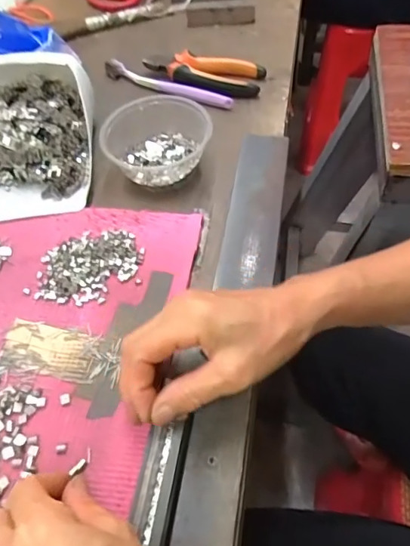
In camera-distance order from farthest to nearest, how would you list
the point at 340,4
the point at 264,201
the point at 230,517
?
the point at 340,4 → the point at 264,201 → the point at 230,517

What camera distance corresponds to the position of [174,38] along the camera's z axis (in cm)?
63.1

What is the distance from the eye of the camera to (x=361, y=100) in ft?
2.465

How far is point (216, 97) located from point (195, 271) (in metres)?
0.229

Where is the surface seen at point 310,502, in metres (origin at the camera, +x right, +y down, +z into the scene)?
(0.197, 0.421, 0.916)

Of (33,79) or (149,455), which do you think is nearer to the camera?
(149,455)

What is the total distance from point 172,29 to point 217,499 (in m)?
0.589

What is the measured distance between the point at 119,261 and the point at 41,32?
336 mm

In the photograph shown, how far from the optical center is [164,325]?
0.288m

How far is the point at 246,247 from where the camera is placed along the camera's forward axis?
1.352 ft

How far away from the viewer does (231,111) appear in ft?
1.714

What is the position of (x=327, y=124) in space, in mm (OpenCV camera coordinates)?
(344, -420, 1263)

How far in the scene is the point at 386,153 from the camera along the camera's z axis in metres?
0.518

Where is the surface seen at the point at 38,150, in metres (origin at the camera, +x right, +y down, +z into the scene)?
(-0.164, -0.122, 0.453)

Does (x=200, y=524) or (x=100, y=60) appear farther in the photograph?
(x=100, y=60)

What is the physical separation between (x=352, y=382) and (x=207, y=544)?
0.326 m

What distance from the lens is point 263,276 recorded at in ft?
1.304

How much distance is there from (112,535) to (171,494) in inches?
2.25

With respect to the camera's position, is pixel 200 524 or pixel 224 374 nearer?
pixel 224 374

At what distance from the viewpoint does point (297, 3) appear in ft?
2.122

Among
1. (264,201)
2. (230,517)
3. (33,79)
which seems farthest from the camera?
(33,79)

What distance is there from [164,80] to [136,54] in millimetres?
64

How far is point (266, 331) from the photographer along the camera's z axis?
29.3 cm
